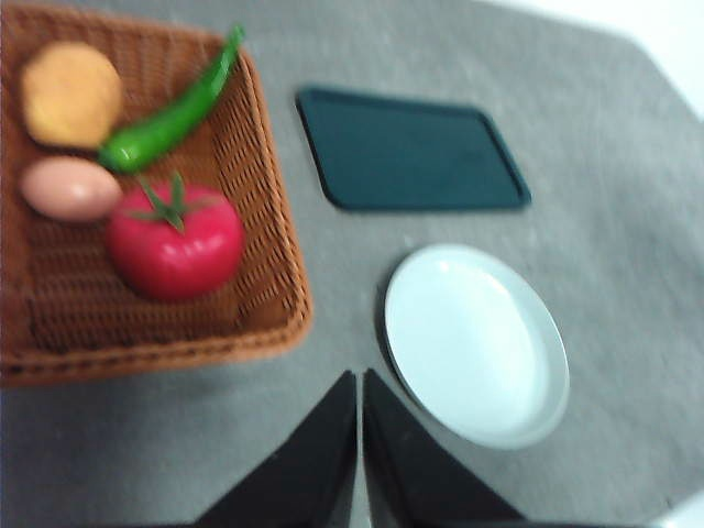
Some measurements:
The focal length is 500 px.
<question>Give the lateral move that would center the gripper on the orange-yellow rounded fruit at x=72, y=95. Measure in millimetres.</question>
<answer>194 mm to the left.</answer>
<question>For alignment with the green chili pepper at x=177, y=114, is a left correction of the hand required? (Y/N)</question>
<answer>Y.</answer>
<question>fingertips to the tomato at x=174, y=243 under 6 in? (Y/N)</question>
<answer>N.</answer>
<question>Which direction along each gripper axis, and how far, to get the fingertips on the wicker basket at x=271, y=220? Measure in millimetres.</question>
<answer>65 mm to the left, 25 mm down and 243 mm forward.</answer>
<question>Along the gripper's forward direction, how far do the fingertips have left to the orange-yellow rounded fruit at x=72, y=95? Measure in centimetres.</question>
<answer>25.0 cm.</answer>
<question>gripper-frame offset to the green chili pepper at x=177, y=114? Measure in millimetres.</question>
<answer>144 mm to the left, 43 mm up and 305 mm forward.</answer>
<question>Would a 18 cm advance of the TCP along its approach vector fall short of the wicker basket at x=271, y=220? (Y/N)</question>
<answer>Y.</answer>
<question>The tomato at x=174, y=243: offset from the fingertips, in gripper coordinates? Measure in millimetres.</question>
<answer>111 mm to the left, 22 mm down and 178 mm forward.</answer>
